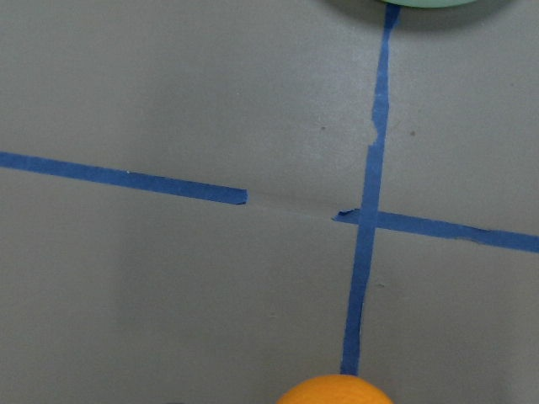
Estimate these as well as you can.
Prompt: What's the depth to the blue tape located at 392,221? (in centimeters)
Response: 23.0 centimeters

